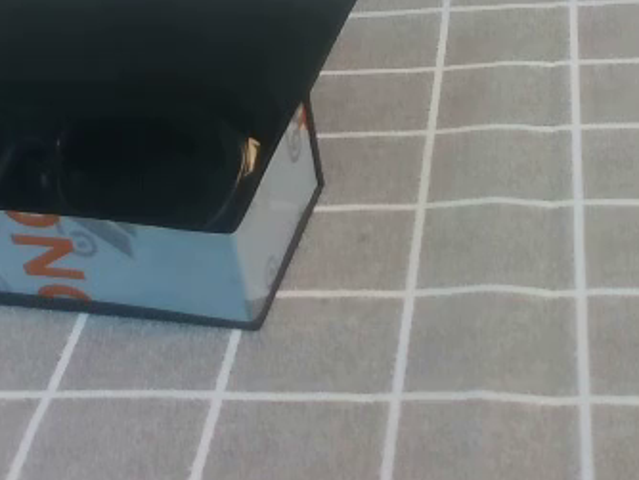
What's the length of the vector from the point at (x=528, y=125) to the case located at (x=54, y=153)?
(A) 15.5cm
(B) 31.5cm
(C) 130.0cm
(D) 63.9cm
(A)
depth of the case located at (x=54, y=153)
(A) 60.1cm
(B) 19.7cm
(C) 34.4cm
(C)
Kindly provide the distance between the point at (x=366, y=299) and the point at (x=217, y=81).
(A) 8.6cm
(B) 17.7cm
(A)
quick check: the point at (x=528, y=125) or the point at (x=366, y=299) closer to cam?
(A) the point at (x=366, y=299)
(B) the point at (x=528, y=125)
(A)
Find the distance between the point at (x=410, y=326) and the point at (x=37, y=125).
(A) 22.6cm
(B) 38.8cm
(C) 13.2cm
(C)
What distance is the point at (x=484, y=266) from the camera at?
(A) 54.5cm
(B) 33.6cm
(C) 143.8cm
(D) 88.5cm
(B)
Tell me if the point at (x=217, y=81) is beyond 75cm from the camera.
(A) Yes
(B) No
(B)
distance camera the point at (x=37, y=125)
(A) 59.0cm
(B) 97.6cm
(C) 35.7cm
(C)
